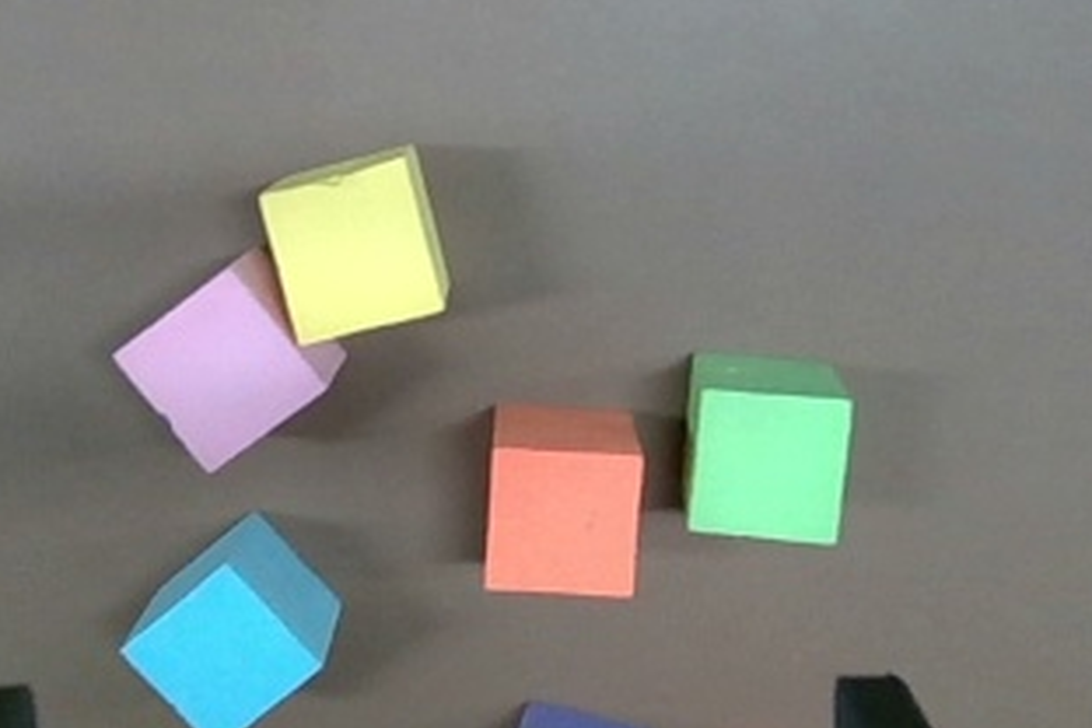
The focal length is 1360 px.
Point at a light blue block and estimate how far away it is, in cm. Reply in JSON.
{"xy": [236, 635], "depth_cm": 54.2}
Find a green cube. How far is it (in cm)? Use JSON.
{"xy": [768, 453], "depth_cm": 53.8}
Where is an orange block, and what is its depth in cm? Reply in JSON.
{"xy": [565, 463], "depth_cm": 53.5}
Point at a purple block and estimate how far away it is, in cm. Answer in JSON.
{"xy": [222, 365], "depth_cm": 53.0}
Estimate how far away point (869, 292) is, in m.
0.585
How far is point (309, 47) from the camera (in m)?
0.572
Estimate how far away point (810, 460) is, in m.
0.537
